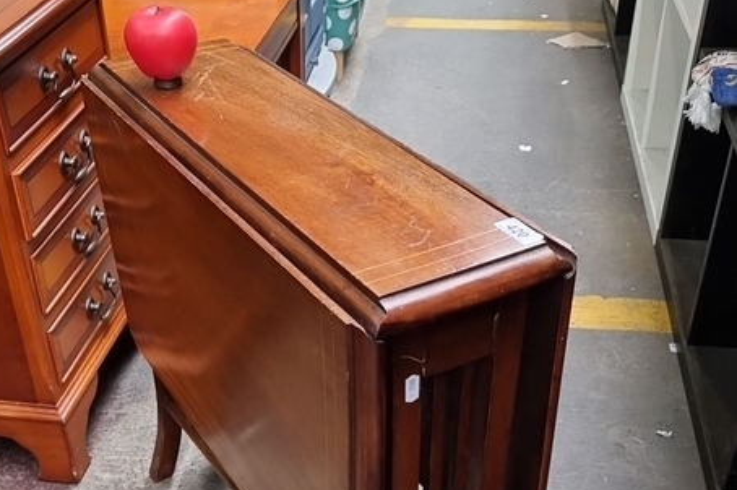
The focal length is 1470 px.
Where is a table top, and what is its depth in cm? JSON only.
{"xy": [340, 182], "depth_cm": 154.1}
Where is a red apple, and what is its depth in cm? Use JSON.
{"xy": [161, 42], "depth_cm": 170.1}
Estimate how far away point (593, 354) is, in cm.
249.9
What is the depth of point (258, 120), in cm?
168.0
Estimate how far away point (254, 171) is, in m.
1.566
